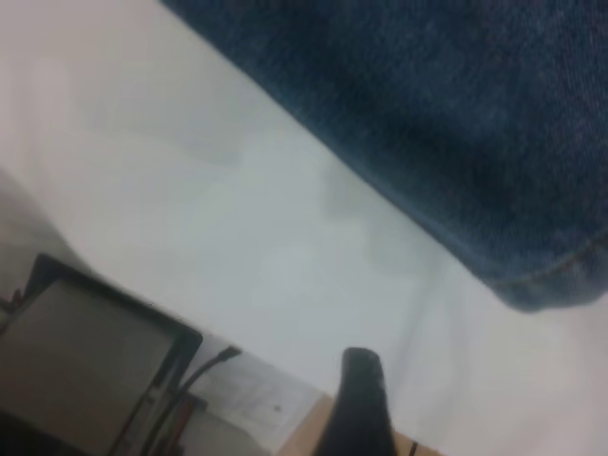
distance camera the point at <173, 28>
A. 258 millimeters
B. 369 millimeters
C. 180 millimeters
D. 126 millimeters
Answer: C
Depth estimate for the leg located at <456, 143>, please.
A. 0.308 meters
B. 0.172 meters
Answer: B
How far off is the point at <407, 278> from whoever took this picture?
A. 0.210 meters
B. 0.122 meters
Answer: A
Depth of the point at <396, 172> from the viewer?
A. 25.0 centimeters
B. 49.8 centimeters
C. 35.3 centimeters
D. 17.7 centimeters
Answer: D
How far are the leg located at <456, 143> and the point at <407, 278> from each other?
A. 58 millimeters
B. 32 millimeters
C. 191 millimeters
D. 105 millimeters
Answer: A
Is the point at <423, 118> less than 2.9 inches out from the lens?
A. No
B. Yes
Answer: A
